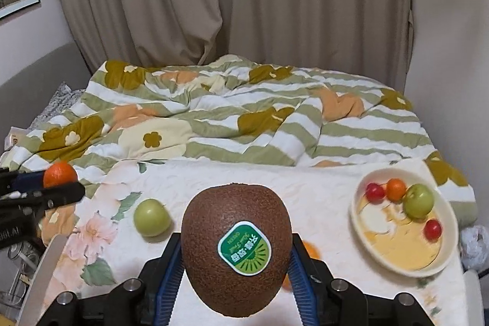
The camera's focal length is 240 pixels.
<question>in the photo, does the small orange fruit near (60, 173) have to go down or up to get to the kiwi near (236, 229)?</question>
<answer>down</answer>
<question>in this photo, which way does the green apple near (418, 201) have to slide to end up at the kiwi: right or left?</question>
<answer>left</answer>
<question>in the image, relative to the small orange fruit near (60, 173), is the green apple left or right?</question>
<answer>right</answer>
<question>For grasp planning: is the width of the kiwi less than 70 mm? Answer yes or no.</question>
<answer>yes</answer>
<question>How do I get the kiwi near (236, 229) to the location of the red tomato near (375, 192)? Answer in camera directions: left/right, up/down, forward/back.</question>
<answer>right by 216 mm, up by 1 mm, forward by 225 mm</answer>
